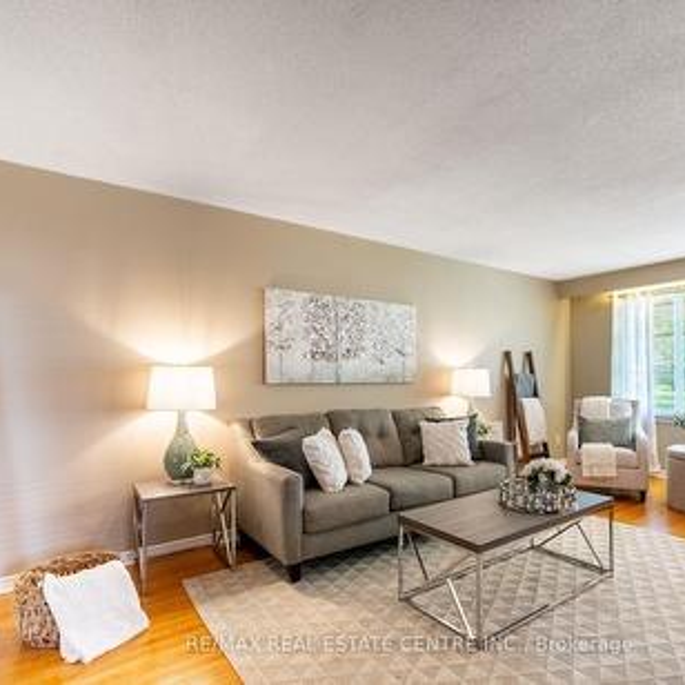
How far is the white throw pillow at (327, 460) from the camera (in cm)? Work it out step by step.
Edge pixels: (315, 432), (338, 492)
True span ~ 39.0 cm
Span in pixels = sqrt((338 - 315)**2 + (492 - 432)**2) = 64 px
Focal length ~ 480 px
Distance from the camera = focal length * true span / span in pixels = 480 * 39.0 / 64 = 292.5 cm
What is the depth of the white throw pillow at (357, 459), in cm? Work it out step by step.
Edge pixels: (348, 428), (363, 483)
True span ~ 38.0 cm
Span in pixels = sqrt((363 - 348)**2 + (483 - 428)**2) = 57 px
Distance from the camera = focal length * true span / span in pixels = 480 * 38.0 / 57 = 320.0 cm
